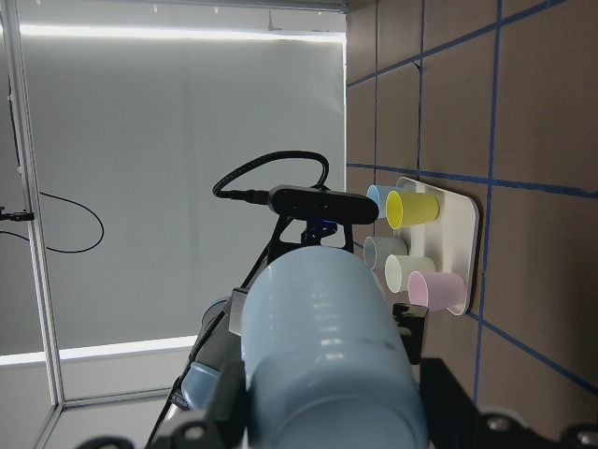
How far is pixel (277, 77) from where the picture was taken? [m] No need to be exact.
1.5 m
How far is pixel (394, 73) from where the picture was taken? [m] No need to be exact.
1.0 m
distance from camera to pixel (159, 114)? [m] No need to be exact.
1.5 m
From the viewpoint of this shot, is pixel (405, 17) under 1.3 m away? Reply YES or NO.
YES
Estimate how far from the lens pixel (484, 354) is. [m] No need to be exact.
0.7 m
How far is pixel (149, 305) from me, looking through this camera? [m] No need to be exact.
1.6 m
If you measured straight from pixel (159, 114) to pixel (405, 17) with a ruler, what would you get? [m] No need to be exact.
0.9 m
